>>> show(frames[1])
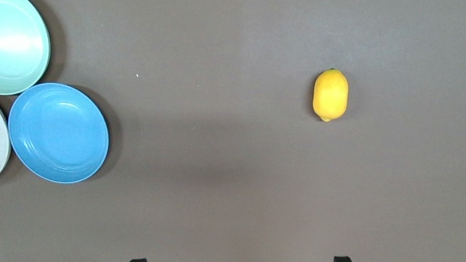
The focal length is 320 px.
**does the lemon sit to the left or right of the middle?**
right

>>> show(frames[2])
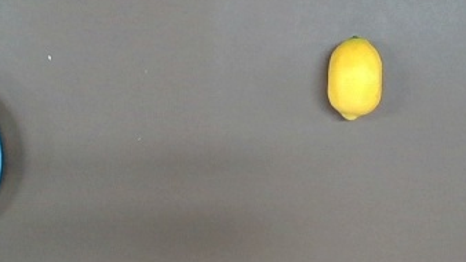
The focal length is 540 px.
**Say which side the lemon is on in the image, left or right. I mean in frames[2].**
right

